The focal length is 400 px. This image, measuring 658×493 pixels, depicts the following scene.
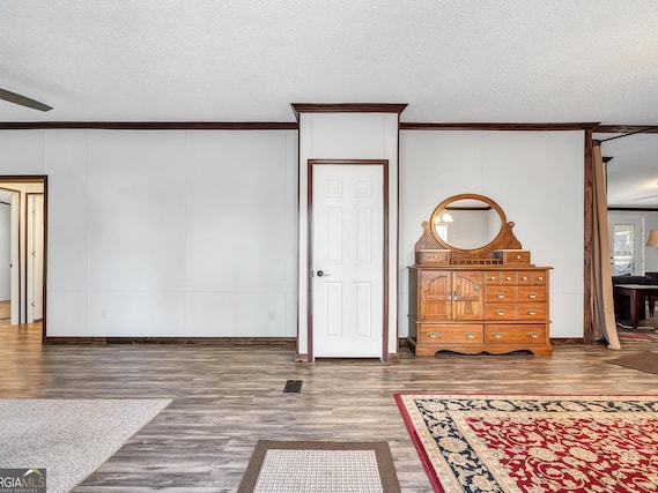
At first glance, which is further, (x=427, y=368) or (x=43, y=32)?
(x=427, y=368)

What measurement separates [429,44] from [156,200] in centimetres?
375

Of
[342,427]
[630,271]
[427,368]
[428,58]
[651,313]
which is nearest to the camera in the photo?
[342,427]

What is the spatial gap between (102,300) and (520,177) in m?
5.57

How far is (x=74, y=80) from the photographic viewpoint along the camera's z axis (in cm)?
386

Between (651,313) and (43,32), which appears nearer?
(43,32)

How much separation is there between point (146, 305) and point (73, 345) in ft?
3.25

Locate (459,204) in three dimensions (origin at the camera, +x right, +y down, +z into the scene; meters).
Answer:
(1.68, -0.53, 5.01)

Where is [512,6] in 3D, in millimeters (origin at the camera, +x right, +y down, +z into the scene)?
(1218, -1591, 2575)

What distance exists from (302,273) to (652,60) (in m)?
3.71

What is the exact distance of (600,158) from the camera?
5.01m

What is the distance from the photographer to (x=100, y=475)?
2116 mm

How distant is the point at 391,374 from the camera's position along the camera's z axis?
3786mm

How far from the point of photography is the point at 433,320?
439cm

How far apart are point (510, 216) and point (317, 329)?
9.40ft

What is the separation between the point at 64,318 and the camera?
16.8 ft

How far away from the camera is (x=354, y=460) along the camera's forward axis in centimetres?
221

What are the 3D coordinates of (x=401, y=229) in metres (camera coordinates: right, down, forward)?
(0.93, -0.22, 5.01)

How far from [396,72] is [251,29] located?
4.41ft

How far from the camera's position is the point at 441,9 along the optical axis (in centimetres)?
263

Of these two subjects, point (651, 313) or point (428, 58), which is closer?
point (428, 58)

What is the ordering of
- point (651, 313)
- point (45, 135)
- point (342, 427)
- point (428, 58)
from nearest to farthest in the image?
point (342, 427), point (428, 58), point (45, 135), point (651, 313)

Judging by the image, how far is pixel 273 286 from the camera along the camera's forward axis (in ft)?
16.6
